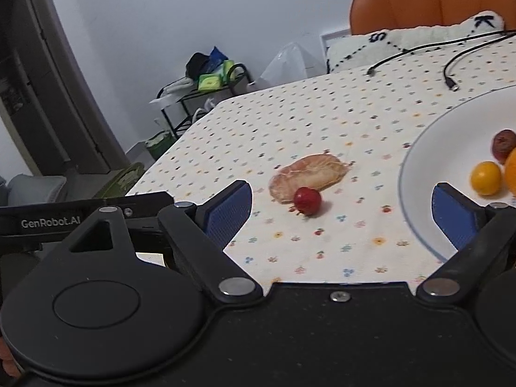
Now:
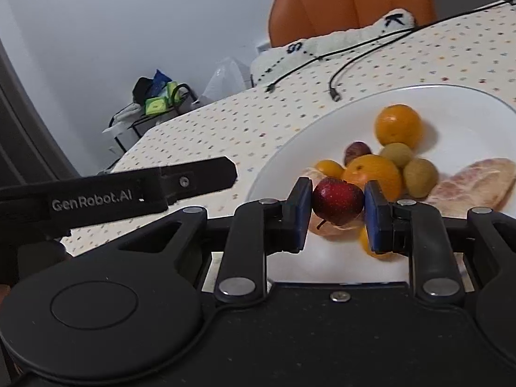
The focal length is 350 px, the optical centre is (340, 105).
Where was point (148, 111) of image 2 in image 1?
[201, 87]
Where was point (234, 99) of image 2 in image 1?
[326, 79]
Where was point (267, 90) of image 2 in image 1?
[367, 73]
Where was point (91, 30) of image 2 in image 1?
[149, 0]
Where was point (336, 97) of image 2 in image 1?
[454, 87]
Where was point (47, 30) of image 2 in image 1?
out of view
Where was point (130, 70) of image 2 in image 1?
[186, 44]
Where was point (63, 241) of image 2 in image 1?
hidden
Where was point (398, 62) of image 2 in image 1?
[512, 60]
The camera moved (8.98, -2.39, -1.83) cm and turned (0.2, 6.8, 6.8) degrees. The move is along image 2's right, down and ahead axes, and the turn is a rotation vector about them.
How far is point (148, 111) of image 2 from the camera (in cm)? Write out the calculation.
Same point in image 1: (201, 87)
Lens distortion: too large to triangulate
Depth by eye ~ 178.7 cm
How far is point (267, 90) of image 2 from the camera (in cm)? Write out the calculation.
Same point in image 1: (367, 73)
Lens distortion: small
Corrected for the turn = (367, 73) rotated by (-0.2, -6.8, -6.8) degrees = (322, 74)
Shift in x = 322 - 267 = 55 px
Pixels from centre = 322 - 340 = -18 px
Depth = (focal length * move right - pixels from centre * move ahead) / shift = (350 * 8.98 - (-18) * (-1.83)) / 55 = (3143 - 32.94) / 55 = 3110.06 / 55 = 56.5 cm
